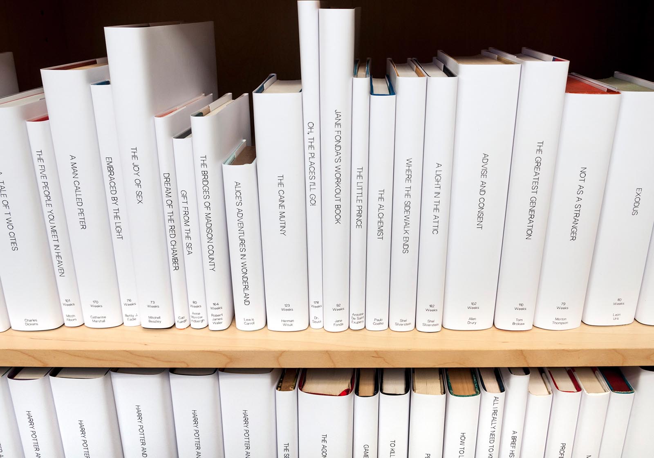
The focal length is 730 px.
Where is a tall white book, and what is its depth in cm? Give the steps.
Location: (336, 163)
Edges: (336, 8), (336, 330)
Span in the image = 330 - 8 = 322 px
Real span ≈ 28.0 cm
Distance = focal length * real span / span in the image = 730 * 28.0 / 322 = 63.5 cm
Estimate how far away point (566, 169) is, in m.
0.641
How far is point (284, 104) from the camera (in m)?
0.620
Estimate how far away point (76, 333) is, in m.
0.704
